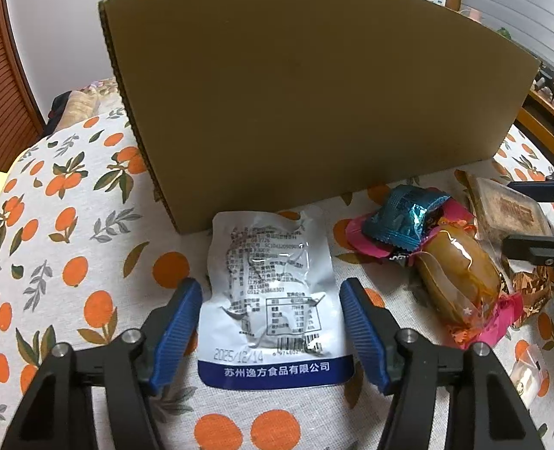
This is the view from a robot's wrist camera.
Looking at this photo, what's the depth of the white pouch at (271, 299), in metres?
0.105 metres
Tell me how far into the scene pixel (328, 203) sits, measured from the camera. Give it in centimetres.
16.0 centimetres
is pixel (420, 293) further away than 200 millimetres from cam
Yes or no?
no
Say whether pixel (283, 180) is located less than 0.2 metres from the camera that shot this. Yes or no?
yes
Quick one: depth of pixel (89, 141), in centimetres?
20.3 centimetres
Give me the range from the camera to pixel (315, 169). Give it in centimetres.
13.4 centimetres
